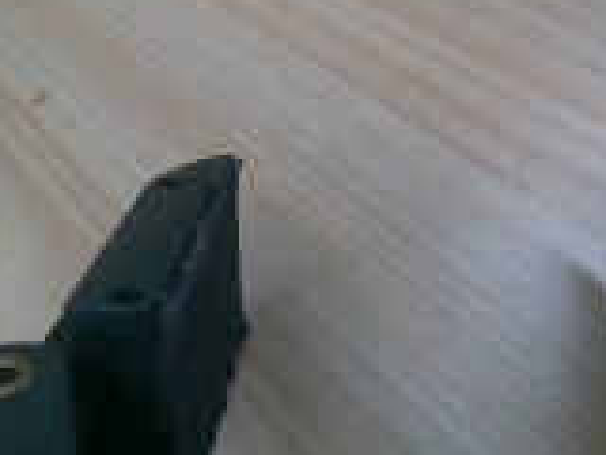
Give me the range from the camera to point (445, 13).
13.3 cm

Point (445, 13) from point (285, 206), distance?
4.4 cm

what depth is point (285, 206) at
11.9 cm

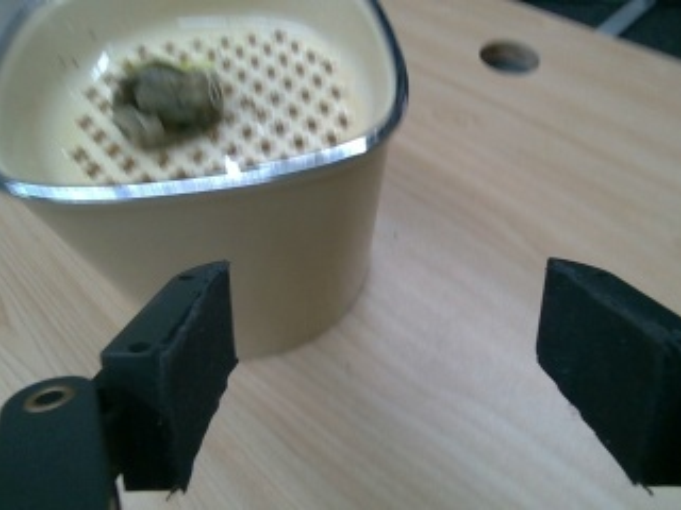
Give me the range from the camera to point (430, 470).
20.6 cm

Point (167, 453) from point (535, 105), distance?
35.7 cm

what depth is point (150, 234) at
14.9 cm

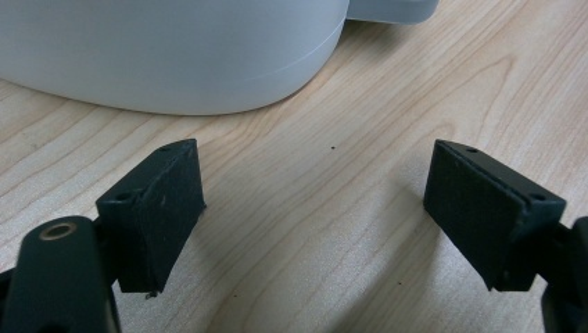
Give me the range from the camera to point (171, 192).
7.4 cm

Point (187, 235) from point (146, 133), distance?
5.1 cm

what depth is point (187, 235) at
8.3 cm

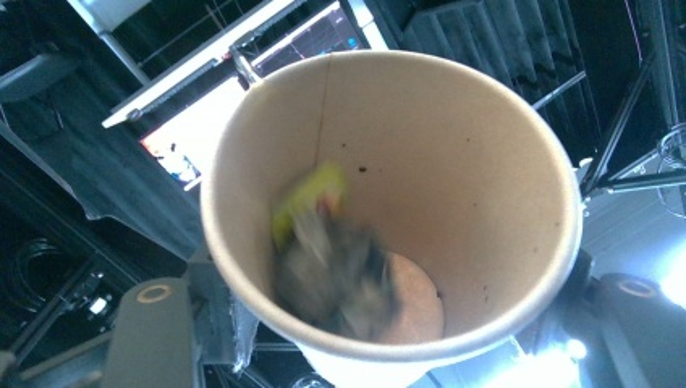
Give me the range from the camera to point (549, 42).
255.4 cm

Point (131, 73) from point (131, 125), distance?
27.1 cm

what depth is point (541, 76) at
267.2 cm

